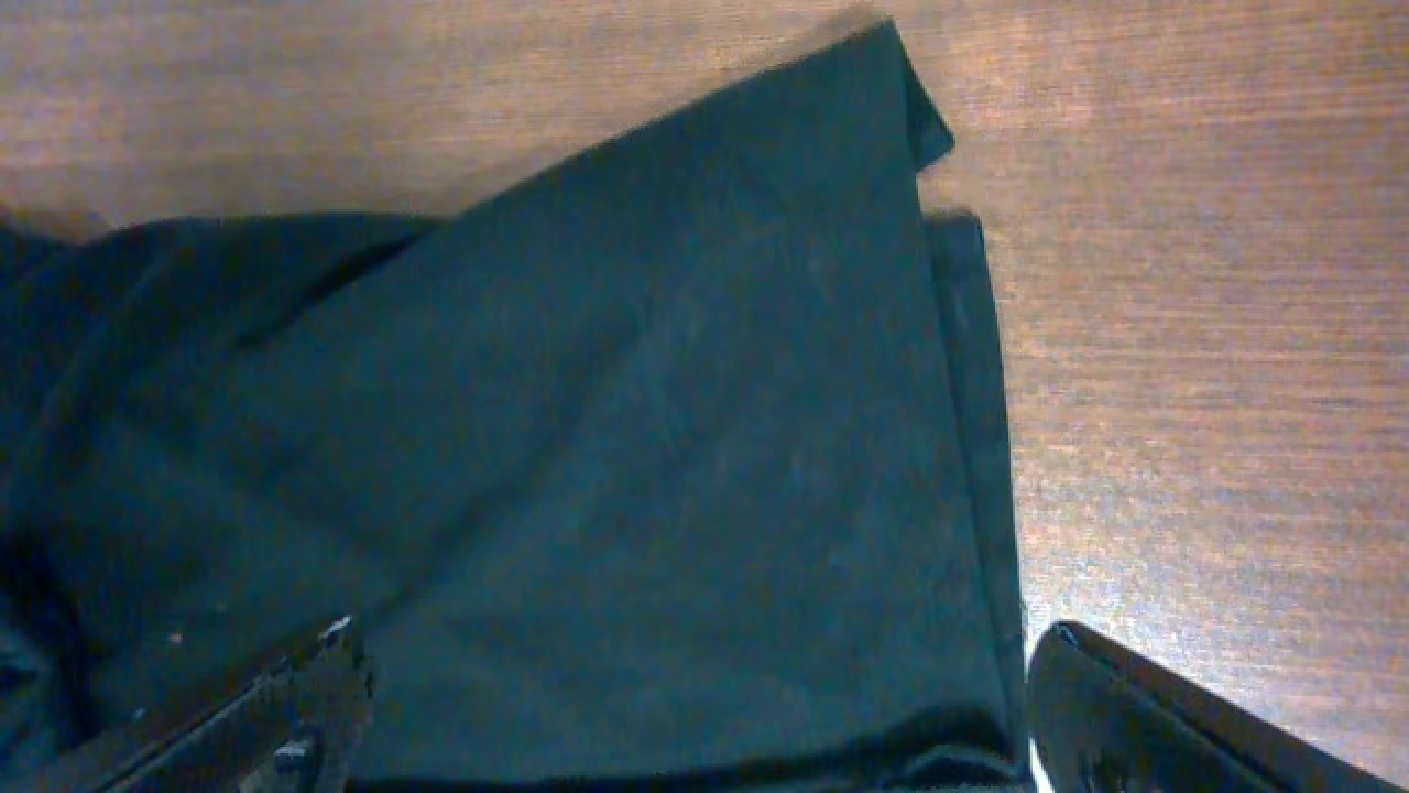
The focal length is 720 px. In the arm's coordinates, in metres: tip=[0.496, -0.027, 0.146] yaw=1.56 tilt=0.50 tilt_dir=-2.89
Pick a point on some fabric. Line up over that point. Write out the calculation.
Fabric: pixel (580, 428)
Where the gripper would land: (761, 522)
Error right in the image ~ -0.064 m
Error up in the image ~ 0.031 m
Image right, in the arm's axes = (cos(yaw), sin(yaw)) = (cos(1.56), sin(1.56)) = (0.011, 1.000)
Image up, in the arm's axes = (-sin(yaw), cos(yaw)) = (-1.000, 0.011)
Move = error right * image right + error up * image up = -0.064 * (0.011, 1.000) + 0.031 * (-1.000, 0.011) = (-0.032, -0.064) m
Goal = tip + move = (0.496, -0.027) + (-0.032, -0.064) = (0.464, -0.091) m
Distance to move = sqrt((-0.032)**2 + (-0.064)**2) = 0.072 m
Lined up before the move (within 0.02 m)? 0.072 >= 0.02, so no
